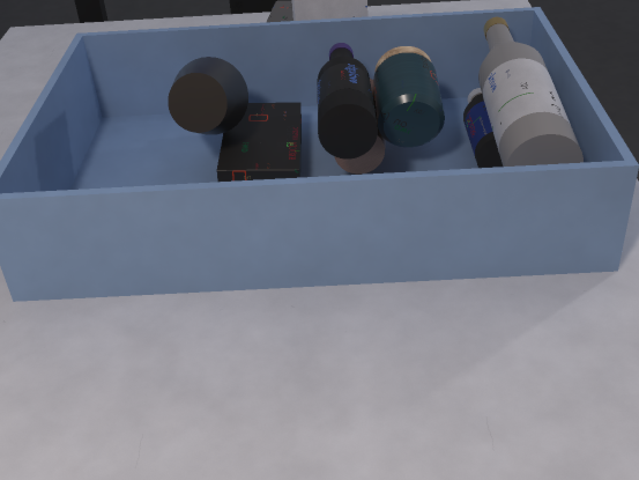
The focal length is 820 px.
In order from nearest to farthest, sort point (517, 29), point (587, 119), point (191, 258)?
point (191, 258) → point (587, 119) → point (517, 29)

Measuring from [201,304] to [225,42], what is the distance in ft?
1.38

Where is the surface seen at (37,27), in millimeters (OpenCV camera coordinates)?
(-491, -370, 1445)

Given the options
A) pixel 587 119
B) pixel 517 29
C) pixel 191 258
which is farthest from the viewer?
pixel 517 29

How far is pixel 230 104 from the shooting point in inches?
35.63

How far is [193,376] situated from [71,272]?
0.18 metres

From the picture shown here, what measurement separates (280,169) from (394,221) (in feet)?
0.66

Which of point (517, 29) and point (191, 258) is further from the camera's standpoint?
point (517, 29)

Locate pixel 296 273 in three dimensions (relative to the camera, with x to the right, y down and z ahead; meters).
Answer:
(-0.023, 0.033, 0.806)

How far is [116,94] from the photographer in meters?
1.12

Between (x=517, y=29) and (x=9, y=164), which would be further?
(x=517, y=29)

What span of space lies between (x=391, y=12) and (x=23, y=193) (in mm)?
834

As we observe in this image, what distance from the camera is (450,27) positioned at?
106.8 centimetres

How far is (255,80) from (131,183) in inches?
9.21

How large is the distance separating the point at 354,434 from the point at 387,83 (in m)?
0.43

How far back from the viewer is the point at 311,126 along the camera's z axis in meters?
1.08

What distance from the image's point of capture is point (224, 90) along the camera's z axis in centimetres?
88.9

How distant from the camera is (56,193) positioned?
756mm

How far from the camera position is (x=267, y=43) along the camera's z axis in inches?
42.47

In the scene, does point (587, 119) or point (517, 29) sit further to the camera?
point (517, 29)

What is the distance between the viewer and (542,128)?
31.41 inches

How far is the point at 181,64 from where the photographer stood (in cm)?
109.5

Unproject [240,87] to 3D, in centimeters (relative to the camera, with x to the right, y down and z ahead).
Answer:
(-9.1, -17.6, 95.4)
